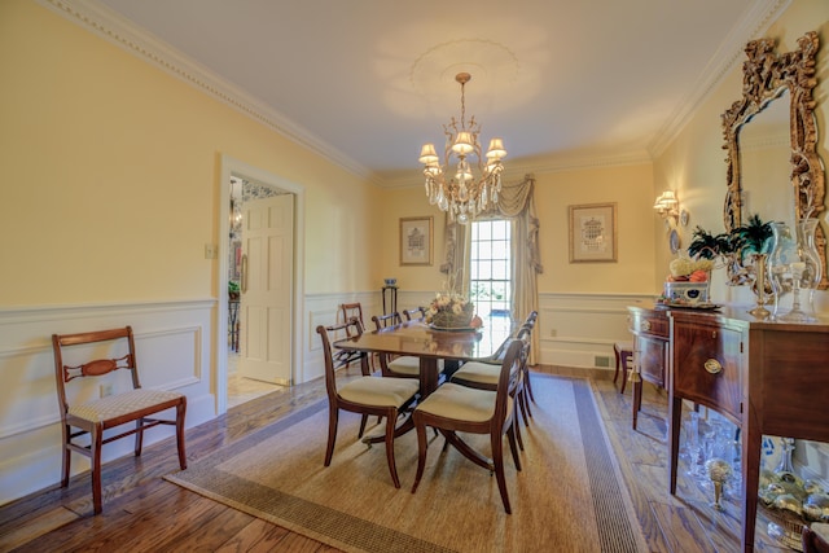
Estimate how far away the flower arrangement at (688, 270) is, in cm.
226.4
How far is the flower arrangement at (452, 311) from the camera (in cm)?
270.3
